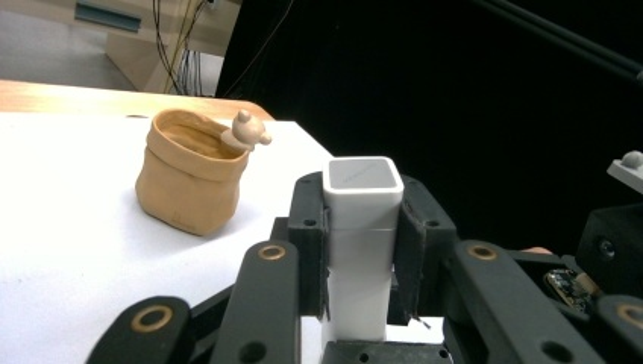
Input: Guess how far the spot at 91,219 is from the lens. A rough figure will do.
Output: 24 cm
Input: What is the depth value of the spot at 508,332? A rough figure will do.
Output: 5 cm
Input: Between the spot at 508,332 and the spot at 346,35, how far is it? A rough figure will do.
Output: 140 cm
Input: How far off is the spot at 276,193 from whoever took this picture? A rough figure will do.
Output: 38 cm
